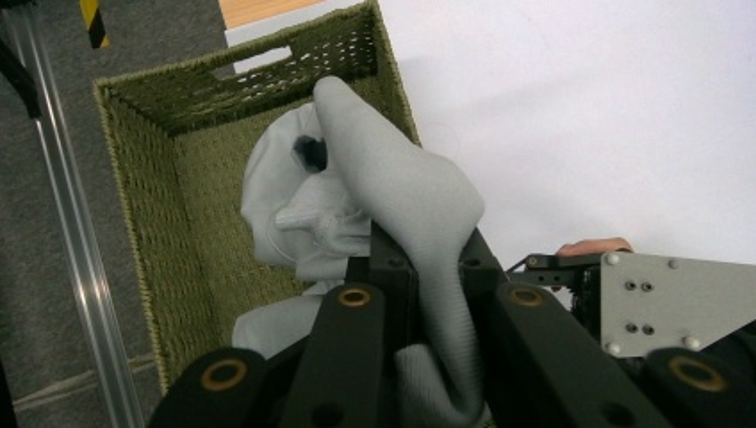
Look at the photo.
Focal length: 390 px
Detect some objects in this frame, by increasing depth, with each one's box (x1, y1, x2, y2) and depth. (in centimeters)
green woven basket: [94, 2, 417, 391]; 44.0 cm
metal rail: [4, 4, 144, 428]; 108.4 cm

